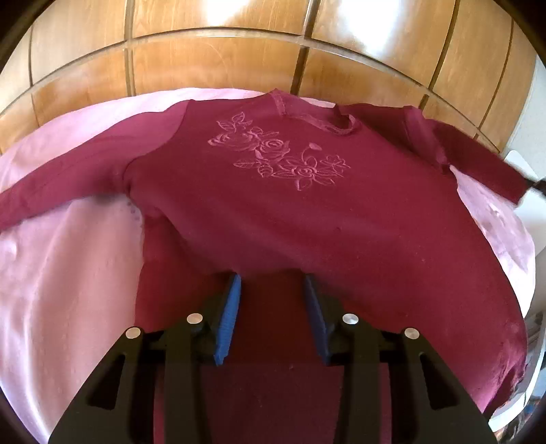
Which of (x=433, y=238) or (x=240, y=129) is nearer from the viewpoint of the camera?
(x=433, y=238)

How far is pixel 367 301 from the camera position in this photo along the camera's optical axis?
0.114 metres

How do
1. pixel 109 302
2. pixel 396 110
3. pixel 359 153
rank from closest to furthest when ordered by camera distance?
pixel 109 302, pixel 359 153, pixel 396 110

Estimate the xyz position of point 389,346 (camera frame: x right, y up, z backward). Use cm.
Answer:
(4.7, -4.7, -6.5)

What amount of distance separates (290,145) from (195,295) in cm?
16.1

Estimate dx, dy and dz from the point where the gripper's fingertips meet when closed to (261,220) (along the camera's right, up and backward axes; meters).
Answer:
(-0.007, 0.040, -0.004)

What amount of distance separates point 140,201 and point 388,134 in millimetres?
333

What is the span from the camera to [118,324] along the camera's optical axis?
8.5 centimetres

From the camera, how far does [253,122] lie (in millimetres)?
217

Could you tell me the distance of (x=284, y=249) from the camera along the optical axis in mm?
127

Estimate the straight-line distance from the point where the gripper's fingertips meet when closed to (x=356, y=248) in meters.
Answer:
0.061

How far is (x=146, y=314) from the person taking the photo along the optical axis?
3.73 inches

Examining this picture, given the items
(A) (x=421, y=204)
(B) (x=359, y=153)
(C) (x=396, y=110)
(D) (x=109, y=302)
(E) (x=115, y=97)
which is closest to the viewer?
(D) (x=109, y=302)

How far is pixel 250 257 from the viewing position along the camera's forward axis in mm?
124

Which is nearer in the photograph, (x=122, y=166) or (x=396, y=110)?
(x=122, y=166)

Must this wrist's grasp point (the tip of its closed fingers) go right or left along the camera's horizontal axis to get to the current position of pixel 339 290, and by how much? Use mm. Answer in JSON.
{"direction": "right", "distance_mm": 40}

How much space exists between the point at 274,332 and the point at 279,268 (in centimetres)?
3.9

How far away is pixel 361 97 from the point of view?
0.414 meters

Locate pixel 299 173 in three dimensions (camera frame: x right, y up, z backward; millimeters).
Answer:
(23, 46, -172)

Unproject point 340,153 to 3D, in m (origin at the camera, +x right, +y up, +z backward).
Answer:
(0.073, 0.080, -0.207)

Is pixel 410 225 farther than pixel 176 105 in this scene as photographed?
No

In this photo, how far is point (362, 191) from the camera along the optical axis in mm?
171

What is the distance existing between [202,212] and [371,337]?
0.386 feet

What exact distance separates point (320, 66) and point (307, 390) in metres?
0.522

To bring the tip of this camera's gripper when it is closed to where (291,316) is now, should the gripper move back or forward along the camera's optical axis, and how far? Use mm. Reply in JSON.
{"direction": "back", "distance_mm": 22}

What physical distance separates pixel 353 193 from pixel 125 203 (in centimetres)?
18.9

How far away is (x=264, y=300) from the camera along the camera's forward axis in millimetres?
113
